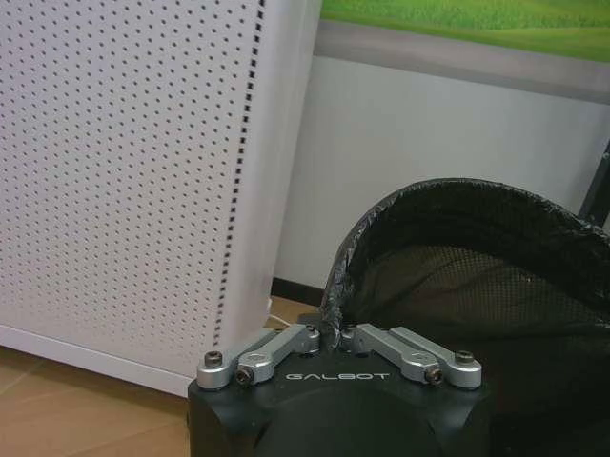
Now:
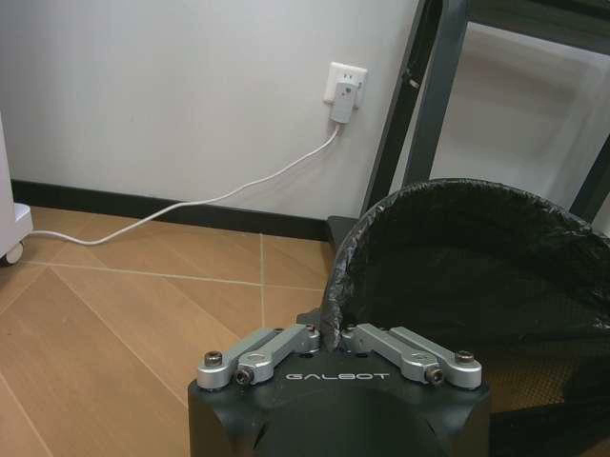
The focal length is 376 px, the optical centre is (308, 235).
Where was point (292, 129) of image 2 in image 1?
hidden
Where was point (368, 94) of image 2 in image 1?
hidden
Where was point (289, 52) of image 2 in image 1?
hidden
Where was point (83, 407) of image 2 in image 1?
out of view
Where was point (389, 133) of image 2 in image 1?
hidden
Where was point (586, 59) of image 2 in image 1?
out of view
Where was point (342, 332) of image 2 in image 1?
on the gripper
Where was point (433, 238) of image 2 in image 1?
moved
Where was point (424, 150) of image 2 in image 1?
out of view
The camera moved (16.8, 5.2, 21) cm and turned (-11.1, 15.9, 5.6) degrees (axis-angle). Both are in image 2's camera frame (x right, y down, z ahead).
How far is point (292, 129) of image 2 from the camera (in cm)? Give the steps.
Same point in image 1: hidden, so can't triangulate
Depth ≈ 87.0 cm
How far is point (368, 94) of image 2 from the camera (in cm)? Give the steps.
Same point in image 1: hidden, so can't triangulate
Depth ≈ 85.4 cm
